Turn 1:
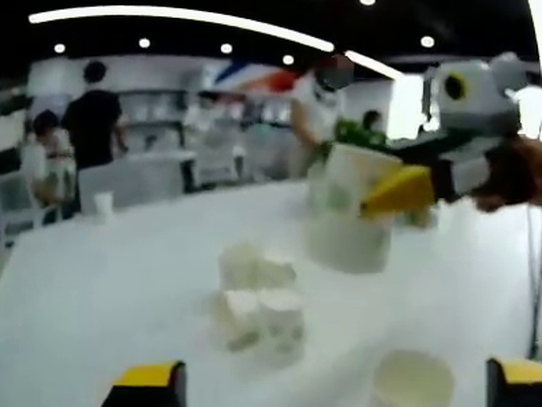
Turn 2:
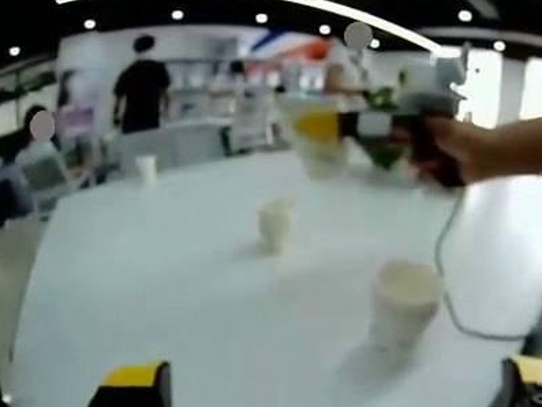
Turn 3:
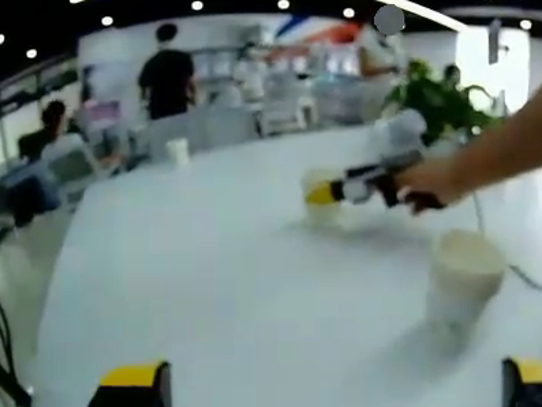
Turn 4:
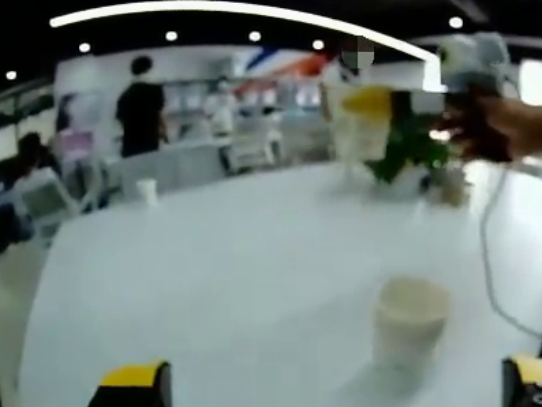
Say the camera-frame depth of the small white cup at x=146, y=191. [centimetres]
101.1 cm

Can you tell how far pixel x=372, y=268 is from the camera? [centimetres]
51.4 cm

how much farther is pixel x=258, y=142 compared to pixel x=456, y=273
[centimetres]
307.6 cm

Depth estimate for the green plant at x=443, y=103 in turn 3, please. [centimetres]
73.8 cm

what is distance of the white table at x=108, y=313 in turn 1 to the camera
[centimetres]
40.8 cm

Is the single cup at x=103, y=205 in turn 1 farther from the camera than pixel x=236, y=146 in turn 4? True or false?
false

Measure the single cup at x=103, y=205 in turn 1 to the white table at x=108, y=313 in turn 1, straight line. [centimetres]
61.9 cm

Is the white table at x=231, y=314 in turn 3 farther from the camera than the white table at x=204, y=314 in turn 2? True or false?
false

